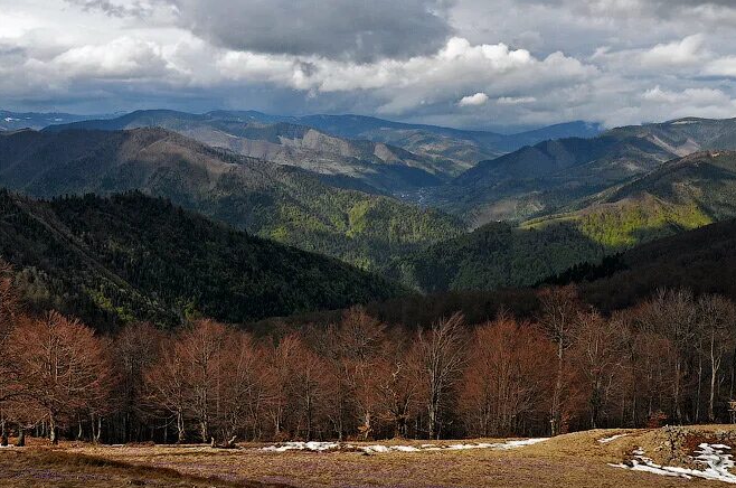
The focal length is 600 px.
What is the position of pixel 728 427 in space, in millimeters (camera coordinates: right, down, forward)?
(35066, 17594, 61024)

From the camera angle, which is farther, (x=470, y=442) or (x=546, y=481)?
(x=470, y=442)

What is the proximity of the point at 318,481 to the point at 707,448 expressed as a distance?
37291 millimetres

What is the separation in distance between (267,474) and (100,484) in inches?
613

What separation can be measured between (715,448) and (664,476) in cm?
949

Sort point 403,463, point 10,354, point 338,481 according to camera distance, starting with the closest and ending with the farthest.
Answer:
point 338,481 < point 403,463 < point 10,354

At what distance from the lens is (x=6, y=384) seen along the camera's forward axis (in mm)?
51157

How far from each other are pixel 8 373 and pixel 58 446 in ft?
43.5

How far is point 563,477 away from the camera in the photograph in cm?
4577

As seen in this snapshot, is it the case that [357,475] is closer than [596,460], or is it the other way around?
[357,475]

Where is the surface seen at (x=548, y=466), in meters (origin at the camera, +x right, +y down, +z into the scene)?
(14.59, 17.84, 50.75)

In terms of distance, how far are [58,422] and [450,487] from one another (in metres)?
60.5

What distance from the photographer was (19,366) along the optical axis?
66394 mm

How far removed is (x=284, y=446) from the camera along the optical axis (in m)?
65.8

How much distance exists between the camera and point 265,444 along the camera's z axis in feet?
223

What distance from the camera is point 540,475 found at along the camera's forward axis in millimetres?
46276

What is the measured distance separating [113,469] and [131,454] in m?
21.8

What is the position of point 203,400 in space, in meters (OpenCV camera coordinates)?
(-21.74, 20.21, 80.17)

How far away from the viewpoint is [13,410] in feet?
213

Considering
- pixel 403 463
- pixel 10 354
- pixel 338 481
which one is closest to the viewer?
pixel 338 481

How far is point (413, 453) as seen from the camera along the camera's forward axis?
57.5 metres

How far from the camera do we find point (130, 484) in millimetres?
27992

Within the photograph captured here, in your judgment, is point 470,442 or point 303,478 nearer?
point 303,478
